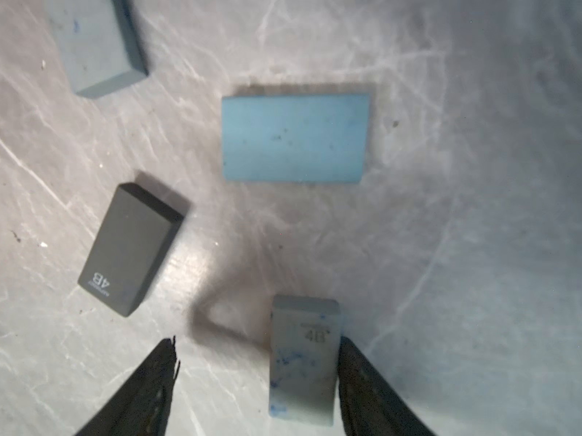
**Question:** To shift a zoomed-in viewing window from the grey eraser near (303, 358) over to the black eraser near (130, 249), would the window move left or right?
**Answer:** Left.

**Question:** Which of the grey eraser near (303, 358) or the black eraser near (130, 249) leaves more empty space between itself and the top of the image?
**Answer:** The grey eraser.

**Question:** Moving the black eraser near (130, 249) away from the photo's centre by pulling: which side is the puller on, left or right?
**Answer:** Left.

